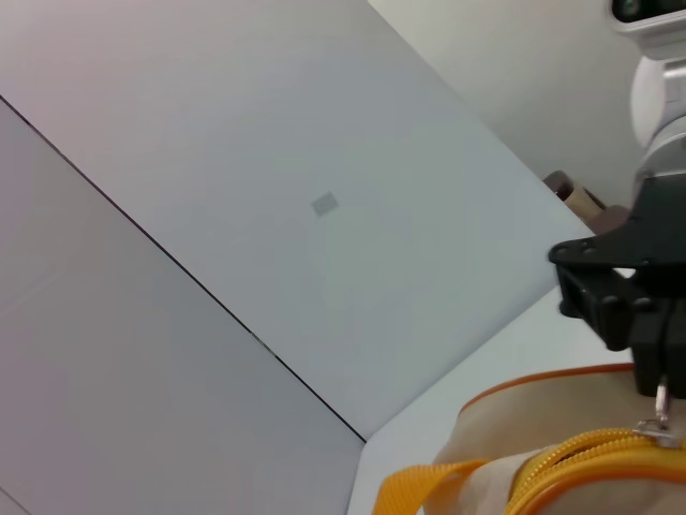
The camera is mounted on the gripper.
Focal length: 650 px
the surface at (576, 226) z distance from camera ... 0.77 m
point-to-point distance the surface at (312, 17)–the surface at (34, 73) ... 0.37 m
dist the surface at (110, 287) to the surface at (263, 367) ... 0.22 m
depth at the surface at (110, 287) ... 0.75 m
